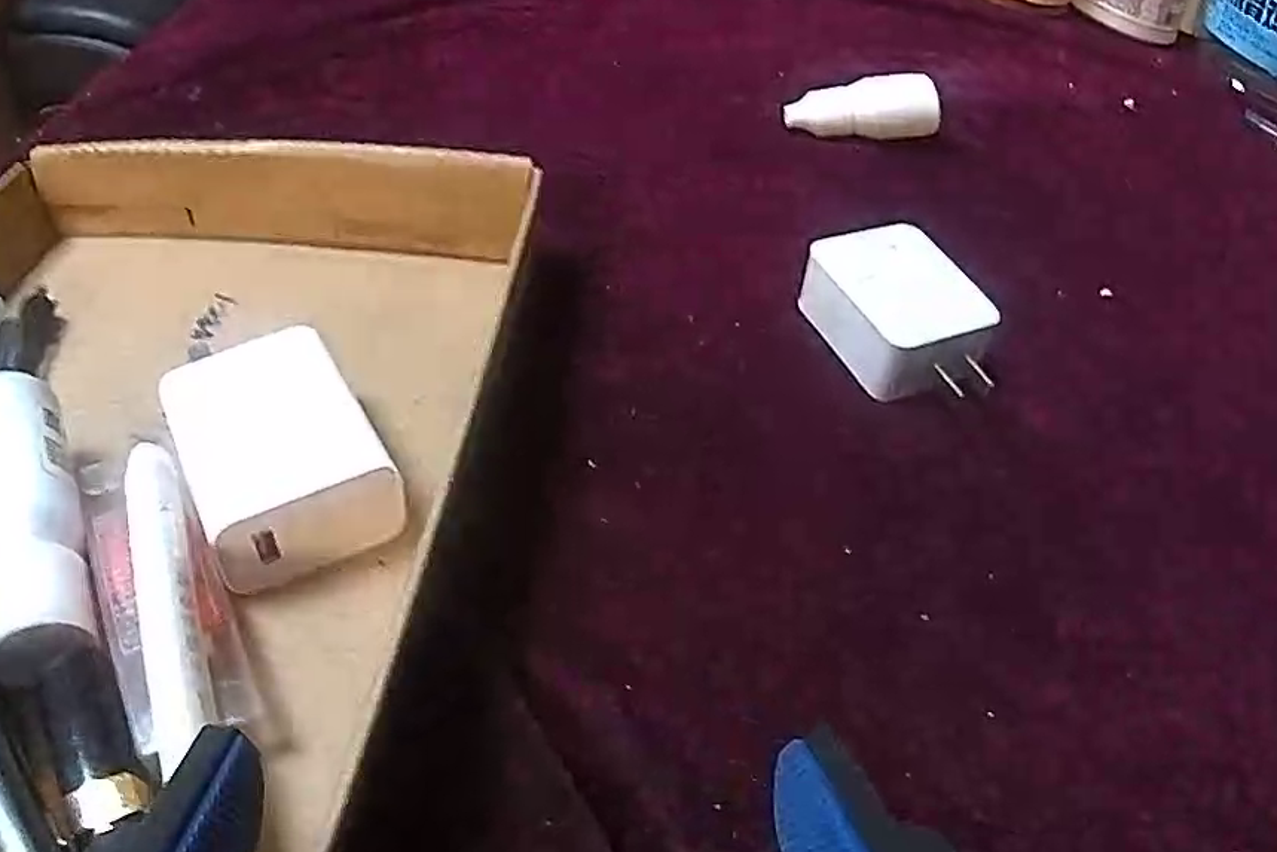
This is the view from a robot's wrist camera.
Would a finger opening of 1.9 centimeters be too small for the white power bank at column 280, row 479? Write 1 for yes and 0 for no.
1

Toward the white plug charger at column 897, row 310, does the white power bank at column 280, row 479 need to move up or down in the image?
Up.

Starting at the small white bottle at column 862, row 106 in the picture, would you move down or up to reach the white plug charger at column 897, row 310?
Down.

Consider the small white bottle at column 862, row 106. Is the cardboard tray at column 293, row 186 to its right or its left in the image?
Left.

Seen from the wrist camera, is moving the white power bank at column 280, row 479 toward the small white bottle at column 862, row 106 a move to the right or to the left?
Right.

